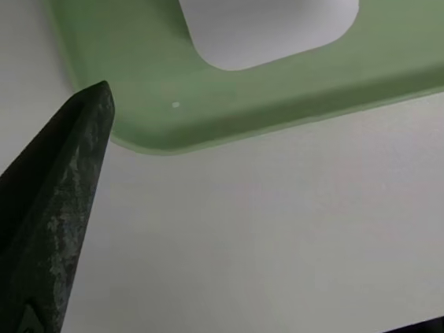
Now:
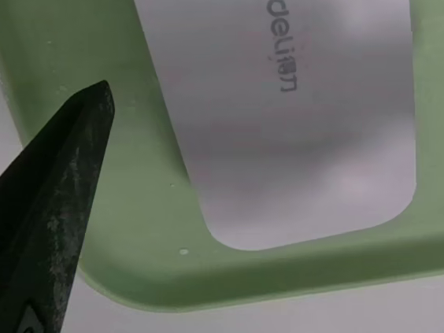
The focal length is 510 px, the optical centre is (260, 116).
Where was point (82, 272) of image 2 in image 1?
hidden
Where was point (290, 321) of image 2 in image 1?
[275, 175]
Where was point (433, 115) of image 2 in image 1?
out of view
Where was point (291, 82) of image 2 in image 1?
out of view
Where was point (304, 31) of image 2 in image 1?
out of view
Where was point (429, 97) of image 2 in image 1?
out of view
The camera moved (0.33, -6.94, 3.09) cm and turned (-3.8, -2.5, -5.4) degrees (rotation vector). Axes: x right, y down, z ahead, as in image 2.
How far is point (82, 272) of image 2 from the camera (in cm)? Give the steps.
Same point in image 1: hidden, so can't triangulate
Depth by eye ≈ 16.9 cm
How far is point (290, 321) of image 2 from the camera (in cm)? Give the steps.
Same point in image 1: (275, 175)
Lens distortion: small
Corrected for the turn = (275, 175) rotated by (3.8, 2.5, 5.4) degrees = (293, 143)
Parallax in y = 143 − 321 = -178 px
Pixels from centre = 143 − 116 = 27 px
Depth = (focal length × move down − pixels from centre × move ahead) / parallax = (510 × (-6.94) − 27 × 3.09) / (-178) = (-3539.4 − 83.43) / (-178) = -3622.83 / (-178) = 20.4 cm
